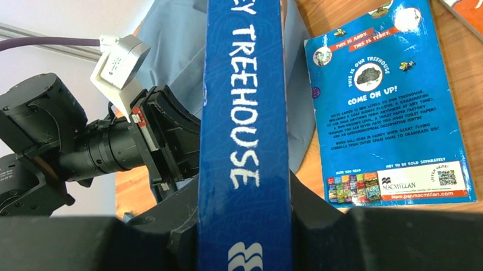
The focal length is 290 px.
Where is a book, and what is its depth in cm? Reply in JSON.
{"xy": [394, 156], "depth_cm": 26.7}
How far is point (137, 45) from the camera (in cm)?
26.6
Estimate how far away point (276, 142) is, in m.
0.078
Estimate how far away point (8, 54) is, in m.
0.816
